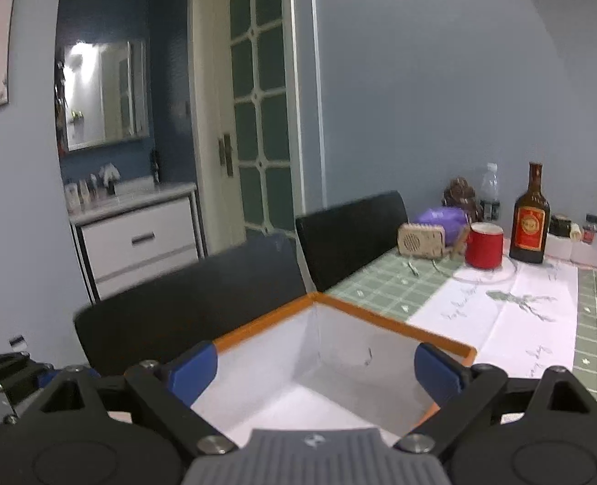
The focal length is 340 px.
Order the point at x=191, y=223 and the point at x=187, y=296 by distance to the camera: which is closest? The point at x=187, y=296
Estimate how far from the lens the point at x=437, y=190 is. 1029 mm
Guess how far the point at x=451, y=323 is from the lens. 528 mm
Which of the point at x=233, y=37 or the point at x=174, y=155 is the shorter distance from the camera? The point at x=233, y=37
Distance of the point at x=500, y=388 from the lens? 74 mm
